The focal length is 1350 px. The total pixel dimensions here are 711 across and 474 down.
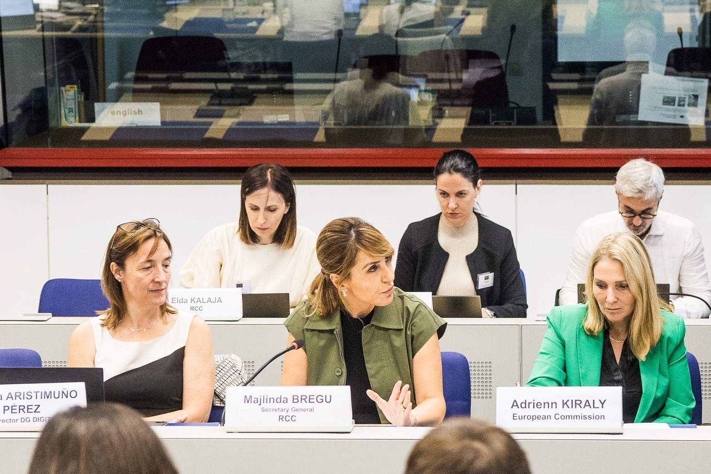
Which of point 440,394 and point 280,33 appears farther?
point 280,33

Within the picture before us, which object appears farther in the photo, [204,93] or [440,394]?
[204,93]

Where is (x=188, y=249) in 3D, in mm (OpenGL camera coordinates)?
(-824, -64, -6886)

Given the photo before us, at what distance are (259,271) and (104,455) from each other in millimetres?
3607

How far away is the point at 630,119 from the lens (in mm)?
6689

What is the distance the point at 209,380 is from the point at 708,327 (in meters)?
1.70

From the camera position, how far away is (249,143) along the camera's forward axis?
22.8 feet

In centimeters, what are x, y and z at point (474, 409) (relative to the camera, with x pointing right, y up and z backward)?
(40, -59, -459)

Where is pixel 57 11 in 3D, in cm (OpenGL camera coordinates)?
(-148, 113, -699)

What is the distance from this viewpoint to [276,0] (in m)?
6.97

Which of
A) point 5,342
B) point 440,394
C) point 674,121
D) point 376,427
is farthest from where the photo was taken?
point 674,121

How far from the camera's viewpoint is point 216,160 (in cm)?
686

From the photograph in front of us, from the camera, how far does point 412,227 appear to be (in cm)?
566

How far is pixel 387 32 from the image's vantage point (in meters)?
6.91

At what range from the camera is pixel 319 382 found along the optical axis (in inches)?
155

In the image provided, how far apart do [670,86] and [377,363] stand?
332 cm

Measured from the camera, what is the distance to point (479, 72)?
6832 millimetres

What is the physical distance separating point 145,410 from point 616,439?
5.00 ft

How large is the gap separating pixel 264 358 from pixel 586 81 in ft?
9.35

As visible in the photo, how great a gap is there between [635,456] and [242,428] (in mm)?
887

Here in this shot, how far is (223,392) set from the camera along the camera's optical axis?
14.5 ft

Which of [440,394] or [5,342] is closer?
[440,394]

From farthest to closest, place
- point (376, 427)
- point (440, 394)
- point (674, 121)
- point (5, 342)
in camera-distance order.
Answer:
1. point (674, 121)
2. point (5, 342)
3. point (440, 394)
4. point (376, 427)
